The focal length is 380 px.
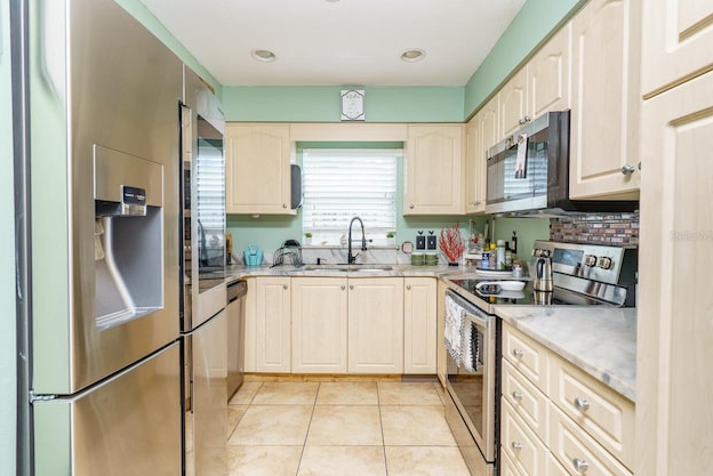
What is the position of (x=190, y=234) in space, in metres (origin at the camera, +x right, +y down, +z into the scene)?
(-0.56, -0.01, 1.27)

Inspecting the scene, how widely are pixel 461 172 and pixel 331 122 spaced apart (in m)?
1.22

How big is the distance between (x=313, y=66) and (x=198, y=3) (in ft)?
3.21

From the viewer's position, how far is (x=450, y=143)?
3.28m

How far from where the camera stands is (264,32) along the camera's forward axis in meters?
2.42

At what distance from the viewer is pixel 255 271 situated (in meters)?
3.11

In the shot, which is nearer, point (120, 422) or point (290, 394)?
point (120, 422)

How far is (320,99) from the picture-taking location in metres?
3.28

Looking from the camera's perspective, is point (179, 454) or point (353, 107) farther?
point (353, 107)

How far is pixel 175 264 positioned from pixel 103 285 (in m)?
0.22

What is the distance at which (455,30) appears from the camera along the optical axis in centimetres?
239

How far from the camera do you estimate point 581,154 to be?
1.52 m

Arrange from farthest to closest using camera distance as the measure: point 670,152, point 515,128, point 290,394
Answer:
point 290,394
point 515,128
point 670,152

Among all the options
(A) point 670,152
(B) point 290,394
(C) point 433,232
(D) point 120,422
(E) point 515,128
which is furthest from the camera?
(C) point 433,232

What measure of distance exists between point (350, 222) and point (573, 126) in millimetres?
2310

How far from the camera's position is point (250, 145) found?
10.7 feet

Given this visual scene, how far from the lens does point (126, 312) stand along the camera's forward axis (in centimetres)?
104

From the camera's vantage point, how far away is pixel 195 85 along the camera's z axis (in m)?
1.33

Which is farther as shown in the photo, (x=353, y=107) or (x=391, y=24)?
(x=353, y=107)

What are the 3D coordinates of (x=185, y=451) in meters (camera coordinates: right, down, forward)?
(-0.57, 0.72, 1.27)

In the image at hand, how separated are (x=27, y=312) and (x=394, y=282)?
2.44 m

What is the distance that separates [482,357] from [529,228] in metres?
1.31

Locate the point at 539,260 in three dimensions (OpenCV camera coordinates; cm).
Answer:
(96, 12, 196)
